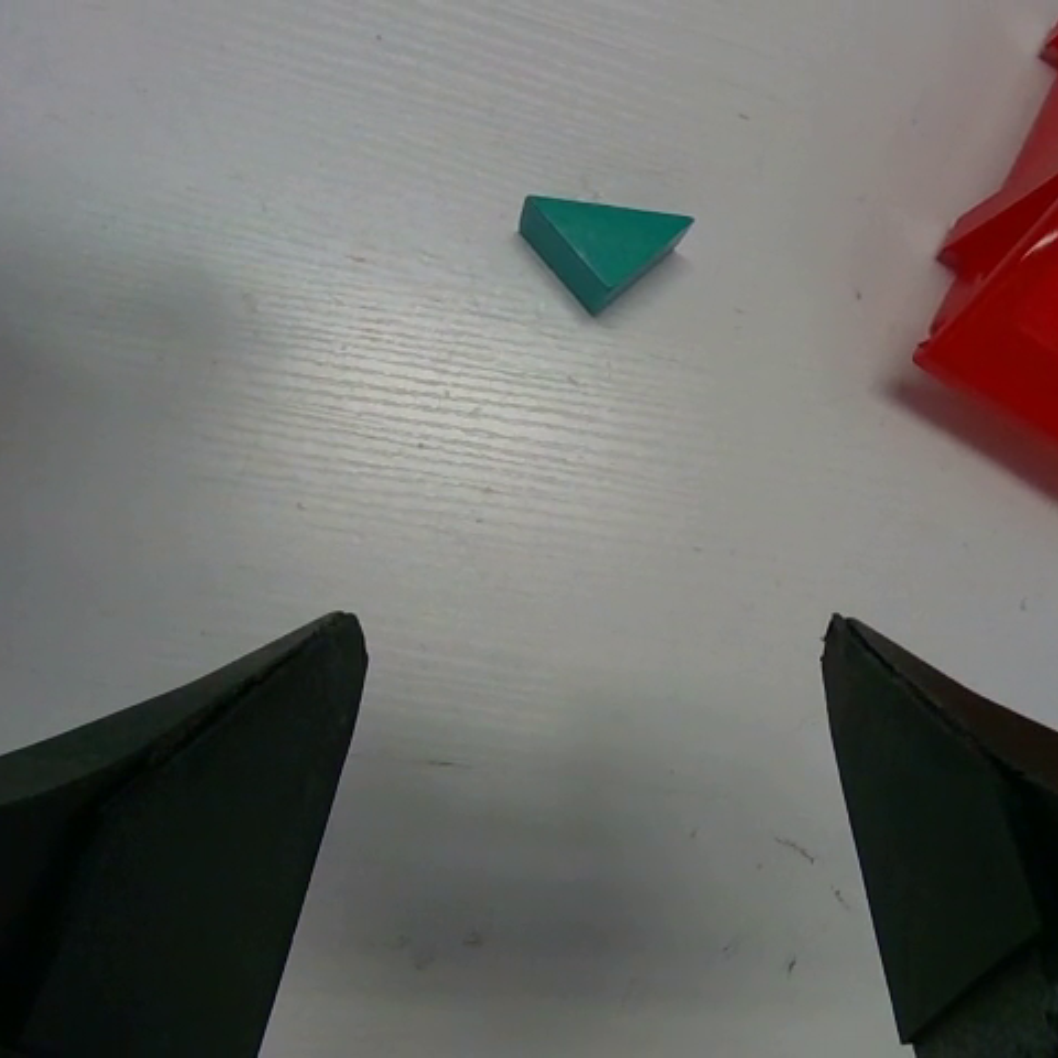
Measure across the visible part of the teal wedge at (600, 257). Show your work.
Physical size ~ 3.2 cm
Endpoints: (593, 314), (608, 205)
Size in pixels = sqrt((608 - 593)**2 + (314 - 205)**2) = 110 px
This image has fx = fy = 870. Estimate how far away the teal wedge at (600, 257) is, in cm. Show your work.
Distance = focal length * physical size / size in pixels = 870 * 3.2 / 110 = 25.3 cm
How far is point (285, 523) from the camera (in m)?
0.245
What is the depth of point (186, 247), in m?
0.242
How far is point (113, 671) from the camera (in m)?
0.234
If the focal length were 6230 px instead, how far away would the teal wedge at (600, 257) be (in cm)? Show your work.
Distance = focal length * physical size / size in pixels = 6230 * 3.2 / 110 = 181.2 cm
